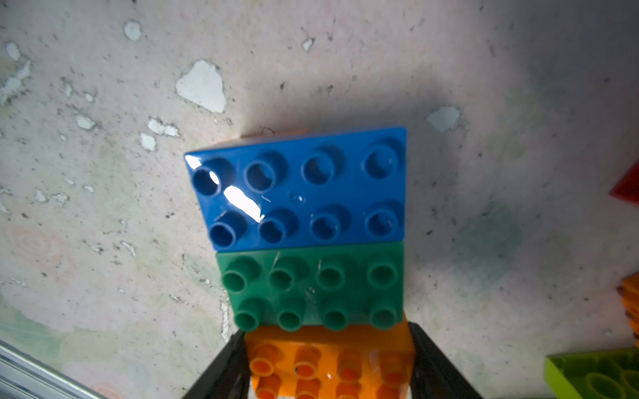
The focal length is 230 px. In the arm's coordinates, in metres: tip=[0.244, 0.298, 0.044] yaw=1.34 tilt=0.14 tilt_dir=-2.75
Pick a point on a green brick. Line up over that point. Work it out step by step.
Green brick: at (310, 286)
Going straight down, the gripper lands at: (324, 334)
Offset right in the picture ≈ -0.003 m
Offset up in the picture ≈ 0.031 m
Picture right, in the arm's axes = (cos(yaw), sin(yaw)) = (cos(1.34), sin(1.34)) = (0.229, 0.973)
Picture up, in the arm's axes = (-sin(yaw), cos(yaw)) = (-0.973, 0.229)
Move = offset right × picture right + offset up × picture up = -0.003 × (0.229, 0.973) + 0.031 × (-0.973, 0.229) = (-0.031, 0.004) m
Goal = tip + move = (0.244, 0.298) + (-0.031, 0.004) = (0.213, 0.302) m
Length of the move = √((-0.031)² + 0.004²) = 0.031 m
Lined up before moving (within 0.02 m)? 0.031 ≥ 0.02, so no
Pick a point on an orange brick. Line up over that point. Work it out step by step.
Orange brick: at (328, 362)
Going straight down, the gripper lands at: (324, 334)
Offset right in the picture ≈ 0.003 m
Offset up in the picture ≈ 0.002 m
Picture right, in the arm's axes = (cos(yaw), sin(yaw)) = (cos(1.34), sin(1.34)) = (0.229, 0.973)
Picture up, in the arm's axes = (-sin(yaw), cos(yaw)) = (-0.973, 0.229)
Move = offset right × picture right + offset up × picture up = 0.003 × (0.229, 0.973) + 0.002 × (-0.973, 0.229) = (-0.001, 0.003) m
Goal = tip + move = (0.244, 0.298) + (-0.001, 0.003) = (0.243, 0.301) m
Length of the move = √((-0.001)² + 0.003²) = 0.003 m
Lined up before moving (within 0.02 m)? 0.003 < 0.02, so yes
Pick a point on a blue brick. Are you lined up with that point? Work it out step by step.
Blue brick: at (297, 190)
Going straight down, the gripper lands at: (324, 334)
Offset right in the picture ≈ -0.007 m
Offset up in the picture ≈ 0.062 m
Picture right, in the arm's axes = (cos(yaw), sin(yaw)) = (cos(1.34), sin(1.34)) = (0.229, 0.973)
Picture up, in the arm's axes = (-sin(yaw), cos(yaw)) = (-0.973, 0.229)
Move = offset right × picture right + offset up × picture up = -0.007 × (0.229, 0.973) + 0.062 × (-0.973, 0.229) = (-0.062, 0.007) m
Goal = tip + move = (0.244, 0.298) + (-0.062, 0.007) = (0.182, 0.305) m
Length of the move = √((-0.062)² + 0.007²) = 0.062 m
Lined up (within 0.02 m)? 0.062 ≥ 0.02, so no
